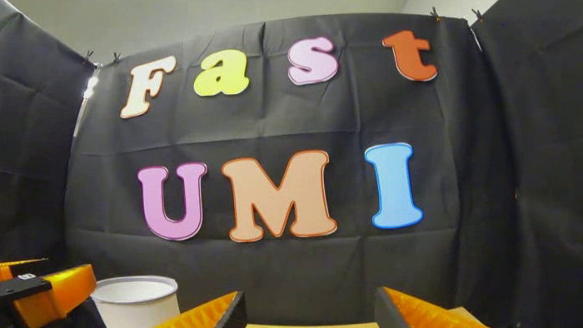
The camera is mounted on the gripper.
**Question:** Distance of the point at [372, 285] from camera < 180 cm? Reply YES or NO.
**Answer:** YES

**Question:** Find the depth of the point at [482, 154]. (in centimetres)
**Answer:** 78.7 cm

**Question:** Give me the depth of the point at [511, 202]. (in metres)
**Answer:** 0.740 m

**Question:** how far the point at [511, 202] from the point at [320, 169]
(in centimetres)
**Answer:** 74.7 cm

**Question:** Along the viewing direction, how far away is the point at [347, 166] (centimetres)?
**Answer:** 86.2 cm

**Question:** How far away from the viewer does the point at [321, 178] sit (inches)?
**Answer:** 33.9 in

